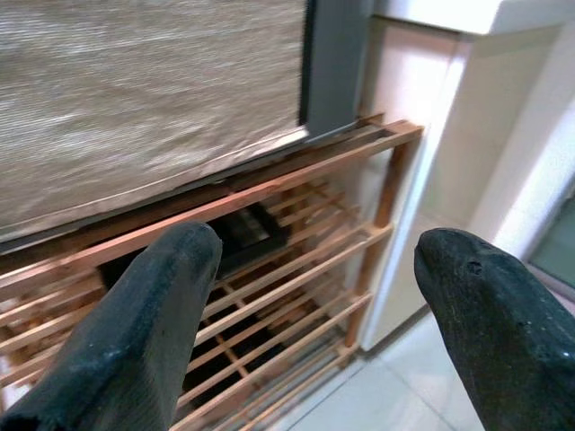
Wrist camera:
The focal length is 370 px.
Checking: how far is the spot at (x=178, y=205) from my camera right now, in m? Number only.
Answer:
0.341
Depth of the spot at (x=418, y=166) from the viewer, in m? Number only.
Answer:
0.539
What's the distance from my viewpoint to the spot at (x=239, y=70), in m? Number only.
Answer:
0.308
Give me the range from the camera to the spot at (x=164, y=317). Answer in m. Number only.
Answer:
0.066
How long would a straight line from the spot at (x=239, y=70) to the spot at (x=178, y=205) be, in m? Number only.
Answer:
0.134
